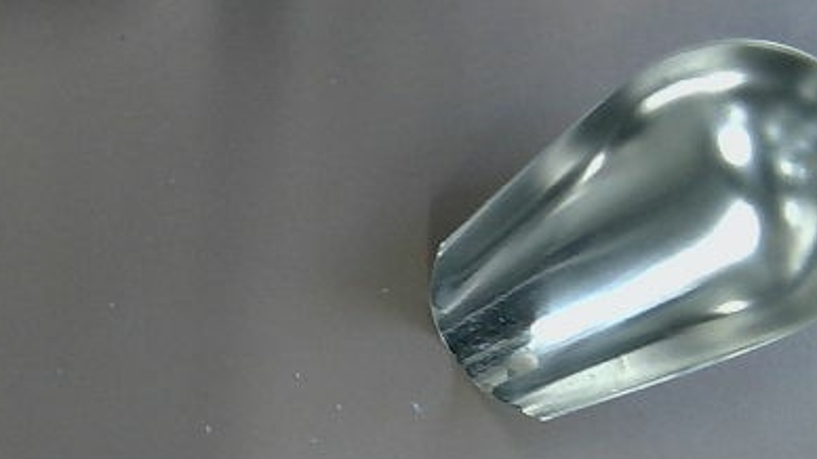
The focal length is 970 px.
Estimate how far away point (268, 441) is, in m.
0.351
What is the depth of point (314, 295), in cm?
35.1
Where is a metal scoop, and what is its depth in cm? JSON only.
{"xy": [704, 213], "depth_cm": 30.8}
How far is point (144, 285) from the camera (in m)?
0.352
